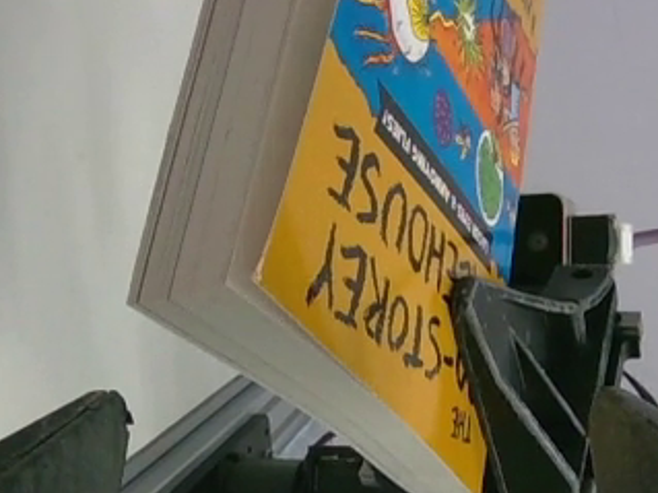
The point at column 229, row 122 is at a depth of 5.9 inches.
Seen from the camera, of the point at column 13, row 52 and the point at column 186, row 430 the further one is the point at column 186, row 430.
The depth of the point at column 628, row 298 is 30.9 inches.
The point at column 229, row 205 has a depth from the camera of 5.5 inches.
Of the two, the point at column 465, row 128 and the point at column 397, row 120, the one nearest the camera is the point at column 397, row 120.
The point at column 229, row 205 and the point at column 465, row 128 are 3.7 inches apart.
